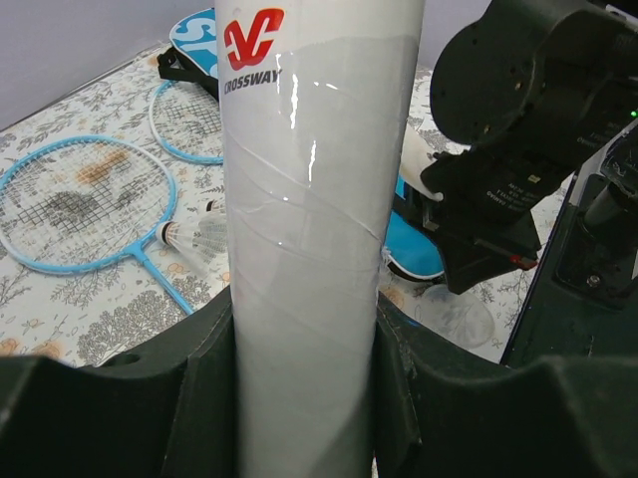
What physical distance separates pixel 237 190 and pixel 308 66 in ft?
0.110

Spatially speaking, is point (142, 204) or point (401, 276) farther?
point (142, 204)

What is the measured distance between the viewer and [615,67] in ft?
0.598

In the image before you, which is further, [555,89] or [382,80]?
[555,89]

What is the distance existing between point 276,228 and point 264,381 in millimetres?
39

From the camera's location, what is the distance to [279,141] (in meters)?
0.089

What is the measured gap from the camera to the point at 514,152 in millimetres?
230

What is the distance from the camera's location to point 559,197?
49.3 cm

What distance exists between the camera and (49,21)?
1.896 ft

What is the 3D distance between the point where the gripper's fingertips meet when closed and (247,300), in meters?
0.053

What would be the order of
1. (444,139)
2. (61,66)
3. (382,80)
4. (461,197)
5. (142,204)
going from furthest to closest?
(61,66) → (444,139) → (142,204) → (461,197) → (382,80)

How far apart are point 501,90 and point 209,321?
15.8 centimetres

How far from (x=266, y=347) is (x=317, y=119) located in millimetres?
56

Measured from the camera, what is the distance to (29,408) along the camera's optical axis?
0.121ft

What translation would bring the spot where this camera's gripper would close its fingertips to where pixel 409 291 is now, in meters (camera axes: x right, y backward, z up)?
(0.103, -0.255, -0.032)

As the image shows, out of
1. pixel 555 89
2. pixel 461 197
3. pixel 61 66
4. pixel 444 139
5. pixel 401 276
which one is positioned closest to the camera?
pixel 555 89

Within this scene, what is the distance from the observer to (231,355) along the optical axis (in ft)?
0.351

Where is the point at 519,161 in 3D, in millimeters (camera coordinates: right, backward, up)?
(126, -234, 49)

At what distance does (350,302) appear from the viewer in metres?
0.096

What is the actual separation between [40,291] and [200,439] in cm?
40.8

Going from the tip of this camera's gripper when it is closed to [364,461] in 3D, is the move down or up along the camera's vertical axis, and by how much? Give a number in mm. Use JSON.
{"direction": "down", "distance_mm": 41}

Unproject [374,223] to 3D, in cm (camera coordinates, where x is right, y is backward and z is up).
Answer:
(1.5, -9.6, 0.5)

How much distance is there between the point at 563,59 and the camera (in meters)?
0.169

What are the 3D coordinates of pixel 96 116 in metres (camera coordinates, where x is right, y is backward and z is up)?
(-0.323, -0.581, 0.190)

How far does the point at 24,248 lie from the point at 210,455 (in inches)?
17.87

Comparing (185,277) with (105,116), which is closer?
(185,277)

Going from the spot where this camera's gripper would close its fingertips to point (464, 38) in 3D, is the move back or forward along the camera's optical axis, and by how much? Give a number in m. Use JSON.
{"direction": "forward", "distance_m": 0.033}
